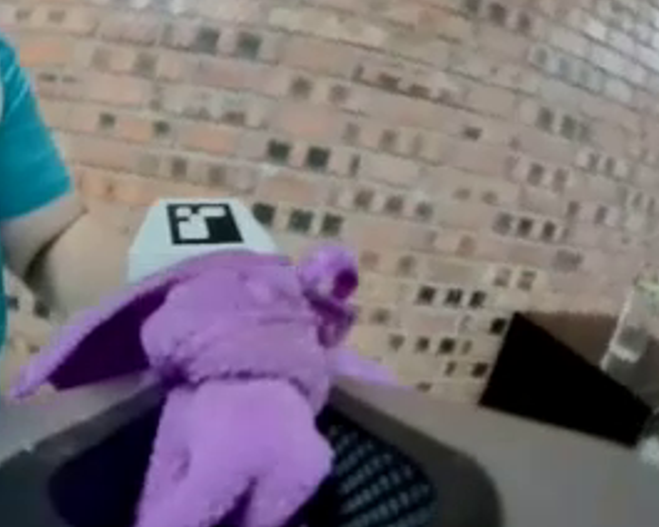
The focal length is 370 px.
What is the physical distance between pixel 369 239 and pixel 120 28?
644 mm

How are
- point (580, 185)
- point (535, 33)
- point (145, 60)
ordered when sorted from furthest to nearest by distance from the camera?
point (580, 185)
point (535, 33)
point (145, 60)

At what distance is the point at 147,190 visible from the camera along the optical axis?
650mm

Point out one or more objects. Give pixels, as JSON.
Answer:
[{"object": "cloth", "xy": [235, 428]}]

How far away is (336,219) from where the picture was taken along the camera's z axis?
74.4 cm

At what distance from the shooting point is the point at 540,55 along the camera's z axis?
0.712 metres

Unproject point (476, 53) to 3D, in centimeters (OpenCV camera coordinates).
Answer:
(31.4, -40.8, 68.2)

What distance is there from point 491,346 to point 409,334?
0.233m

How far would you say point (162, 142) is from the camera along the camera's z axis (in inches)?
24.59

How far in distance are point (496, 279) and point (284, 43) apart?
0.687m

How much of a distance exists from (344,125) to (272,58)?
18.6 cm

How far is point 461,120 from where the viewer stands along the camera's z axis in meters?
0.725

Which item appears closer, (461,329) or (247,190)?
(247,190)

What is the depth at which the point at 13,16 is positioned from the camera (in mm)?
464

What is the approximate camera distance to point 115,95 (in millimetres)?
574

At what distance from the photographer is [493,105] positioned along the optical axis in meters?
0.728

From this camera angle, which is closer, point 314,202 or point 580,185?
point 314,202

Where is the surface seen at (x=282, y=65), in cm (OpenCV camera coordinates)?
(-7.7, -36.0, 62.0)
